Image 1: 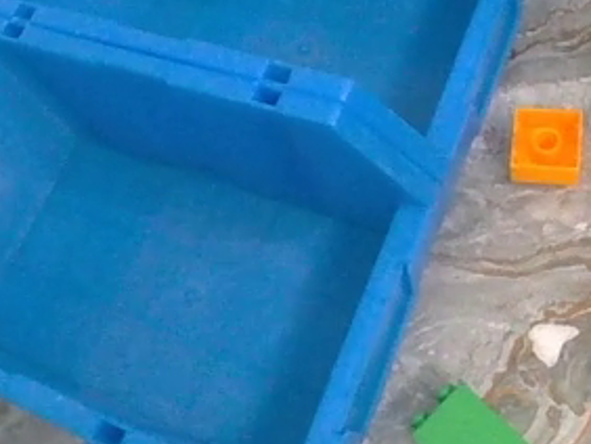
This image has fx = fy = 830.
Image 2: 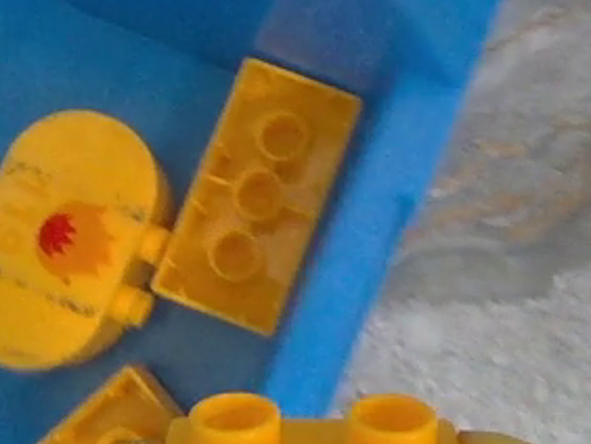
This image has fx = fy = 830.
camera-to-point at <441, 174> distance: 23.2cm
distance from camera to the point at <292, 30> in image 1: 47.2cm
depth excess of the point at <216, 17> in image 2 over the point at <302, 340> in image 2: 2.7cm
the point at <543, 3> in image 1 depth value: 44.1cm
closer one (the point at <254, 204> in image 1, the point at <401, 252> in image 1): the point at <401, 252> in image 1
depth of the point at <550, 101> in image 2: 23.4cm
